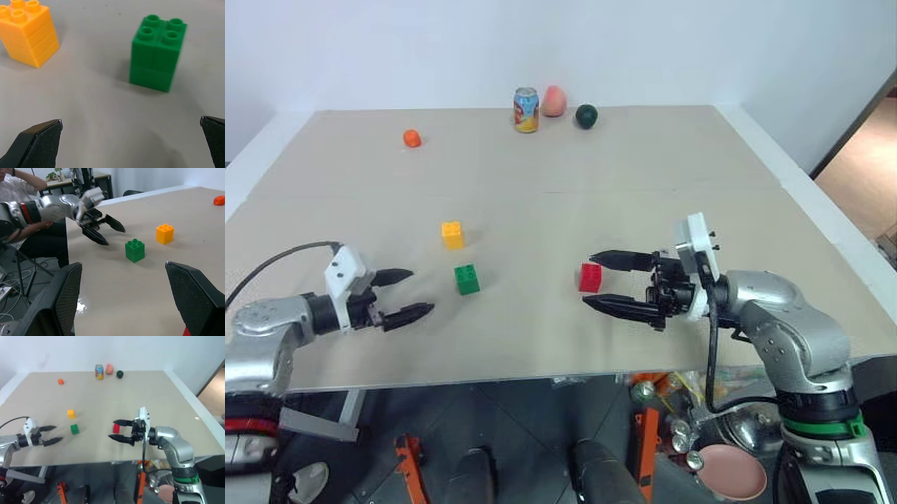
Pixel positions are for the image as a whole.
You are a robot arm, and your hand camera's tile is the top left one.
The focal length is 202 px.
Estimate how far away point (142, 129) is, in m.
0.134
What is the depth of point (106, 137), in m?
0.130
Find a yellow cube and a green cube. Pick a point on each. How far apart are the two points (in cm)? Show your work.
Yellow cube: at (25, 35), depth ≈ 15.1 cm
Green cube: at (157, 53), depth ≈ 13.2 cm
Gap in the image plane ≈ 9.8 cm
Depth gap = 15.1 − 13.2 = 1.9 cm
Total distance = √(gap in the image plane² + depth gap²) = √(9.8² + 1.9²) = 10.0 cm
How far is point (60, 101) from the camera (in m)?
0.153
